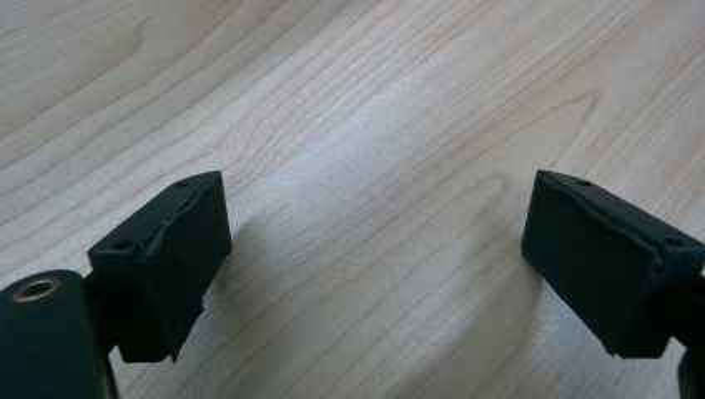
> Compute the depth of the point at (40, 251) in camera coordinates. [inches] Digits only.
4
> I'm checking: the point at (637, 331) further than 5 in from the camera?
no
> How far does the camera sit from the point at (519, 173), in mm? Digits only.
112
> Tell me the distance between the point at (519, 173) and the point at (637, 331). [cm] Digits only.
6
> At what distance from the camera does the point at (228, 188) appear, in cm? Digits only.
11
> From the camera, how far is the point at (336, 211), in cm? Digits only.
11
